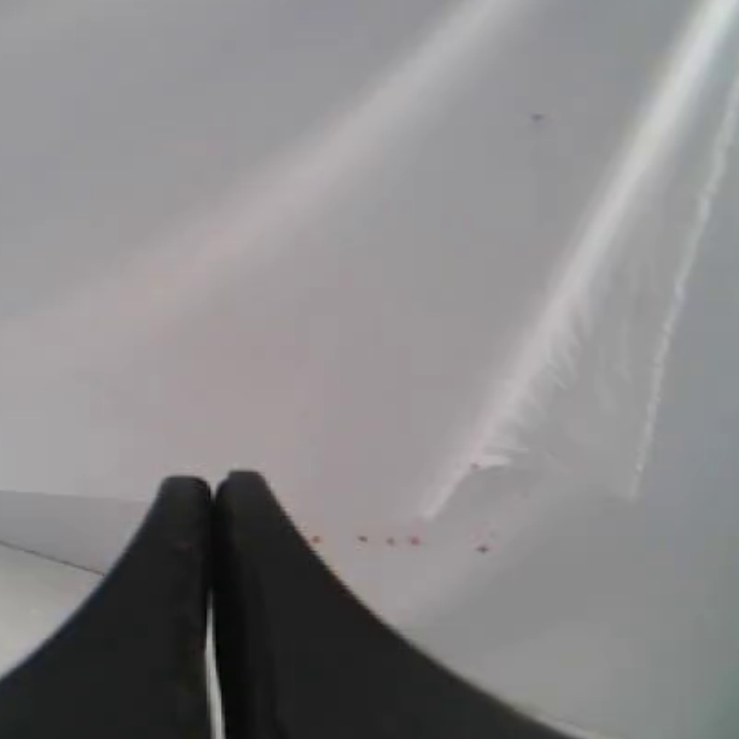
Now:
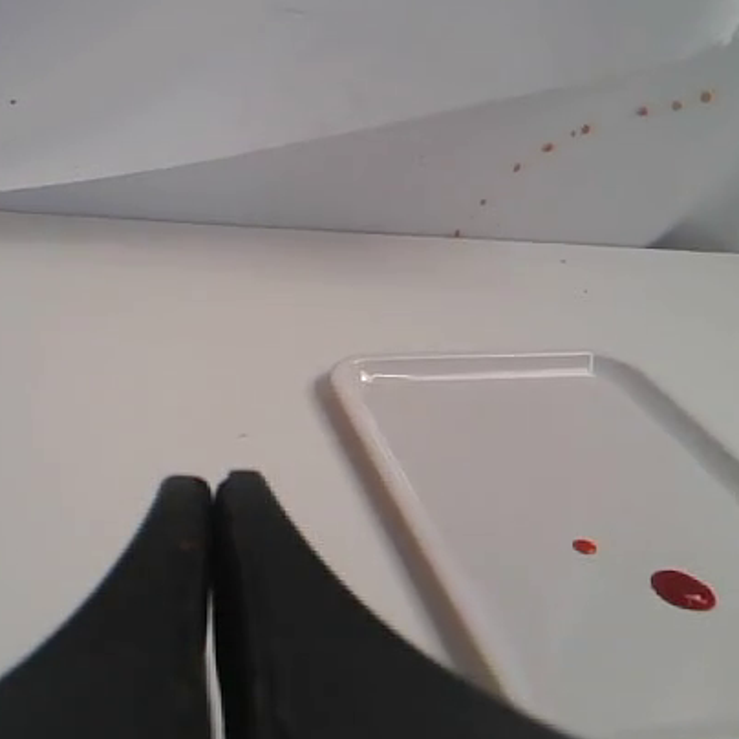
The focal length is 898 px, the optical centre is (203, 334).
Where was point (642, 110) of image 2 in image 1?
[363, 537]
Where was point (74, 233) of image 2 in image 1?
out of view
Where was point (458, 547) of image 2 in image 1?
out of view
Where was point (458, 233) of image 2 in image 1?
hidden
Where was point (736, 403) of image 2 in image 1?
out of view
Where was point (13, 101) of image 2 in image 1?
out of view
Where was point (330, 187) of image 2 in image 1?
[90, 529]
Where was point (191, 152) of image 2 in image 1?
out of view
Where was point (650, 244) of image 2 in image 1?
hidden
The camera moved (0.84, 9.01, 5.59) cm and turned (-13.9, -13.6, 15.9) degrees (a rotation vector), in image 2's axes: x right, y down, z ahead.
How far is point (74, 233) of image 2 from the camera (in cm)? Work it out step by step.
Same point in image 1: out of view, so can't triangulate
Depth by eye ≈ 67.7 cm
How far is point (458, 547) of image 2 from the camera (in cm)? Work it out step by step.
Same point in image 1: out of view, so can't triangulate
Depth by eye ≈ 41.0 cm
